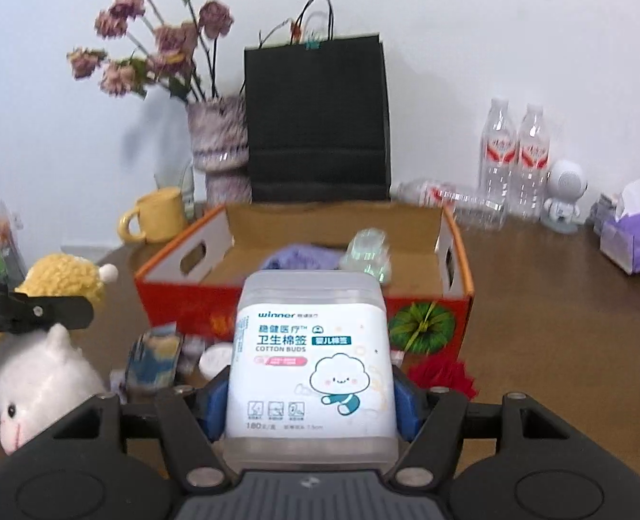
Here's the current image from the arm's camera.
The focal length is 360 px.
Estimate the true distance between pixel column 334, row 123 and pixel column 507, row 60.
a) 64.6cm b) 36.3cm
b) 36.3cm

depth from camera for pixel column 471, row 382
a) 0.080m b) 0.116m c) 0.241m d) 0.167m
c) 0.241m

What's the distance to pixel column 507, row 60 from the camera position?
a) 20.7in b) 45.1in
a) 20.7in

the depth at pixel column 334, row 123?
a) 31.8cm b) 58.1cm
b) 58.1cm

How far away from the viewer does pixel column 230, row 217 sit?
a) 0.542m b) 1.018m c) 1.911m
a) 0.542m

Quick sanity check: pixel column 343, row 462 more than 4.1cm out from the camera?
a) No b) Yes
b) Yes

